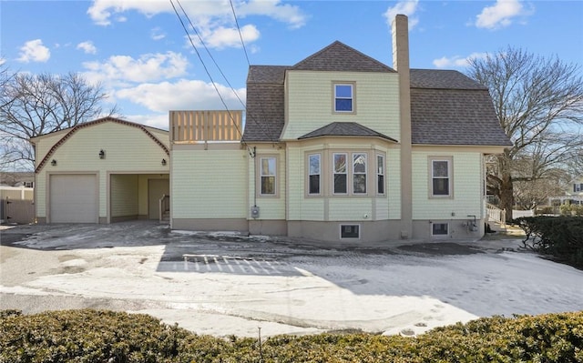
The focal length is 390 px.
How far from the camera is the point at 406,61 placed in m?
15.3

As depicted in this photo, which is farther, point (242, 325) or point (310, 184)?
point (310, 184)

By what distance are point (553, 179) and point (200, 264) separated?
24771mm

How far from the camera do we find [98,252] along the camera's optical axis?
1121 centimetres

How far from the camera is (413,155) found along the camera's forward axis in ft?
50.9

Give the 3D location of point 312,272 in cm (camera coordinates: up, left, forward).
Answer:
(-215, -50, 911)

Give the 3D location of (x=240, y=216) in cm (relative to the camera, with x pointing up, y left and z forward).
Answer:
(-144, 205, 1570)

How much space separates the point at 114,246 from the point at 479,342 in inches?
456

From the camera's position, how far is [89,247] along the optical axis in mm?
12078

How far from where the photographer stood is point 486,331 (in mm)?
3777

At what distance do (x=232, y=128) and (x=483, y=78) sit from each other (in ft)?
61.8

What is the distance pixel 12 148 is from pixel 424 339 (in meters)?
39.5

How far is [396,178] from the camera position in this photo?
1515 centimetres

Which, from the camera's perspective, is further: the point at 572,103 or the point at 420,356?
the point at 572,103

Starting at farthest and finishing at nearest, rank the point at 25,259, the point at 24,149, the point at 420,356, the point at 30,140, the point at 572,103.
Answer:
the point at 24,149, the point at 572,103, the point at 30,140, the point at 25,259, the point at 420,356

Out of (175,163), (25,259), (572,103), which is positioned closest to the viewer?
(25,259)

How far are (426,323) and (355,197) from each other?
330 inches

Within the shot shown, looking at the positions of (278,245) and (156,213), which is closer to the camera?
(278,245)

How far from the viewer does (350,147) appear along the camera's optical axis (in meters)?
14.1

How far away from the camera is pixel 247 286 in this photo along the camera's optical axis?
7840 mm

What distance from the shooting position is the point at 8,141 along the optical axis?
1288 inches

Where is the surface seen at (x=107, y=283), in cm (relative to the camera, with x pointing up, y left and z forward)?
(-209, 378, 792)

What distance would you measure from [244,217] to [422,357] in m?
12.9
